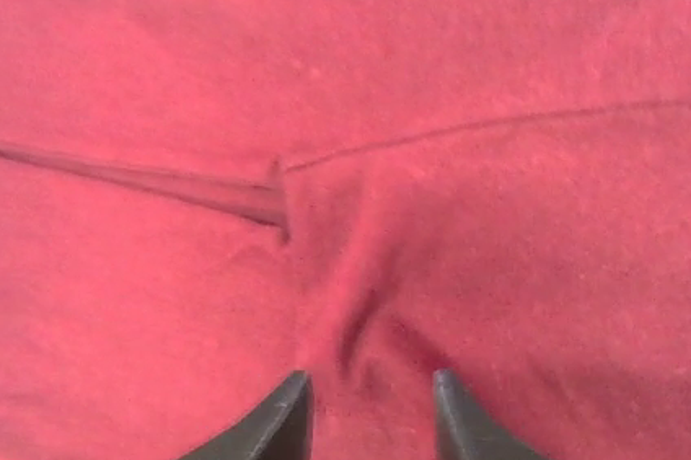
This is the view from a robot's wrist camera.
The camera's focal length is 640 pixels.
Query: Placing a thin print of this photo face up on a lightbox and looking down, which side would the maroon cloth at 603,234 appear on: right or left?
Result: Right.
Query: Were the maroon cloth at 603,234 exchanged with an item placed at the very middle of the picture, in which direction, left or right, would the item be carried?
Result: Right.
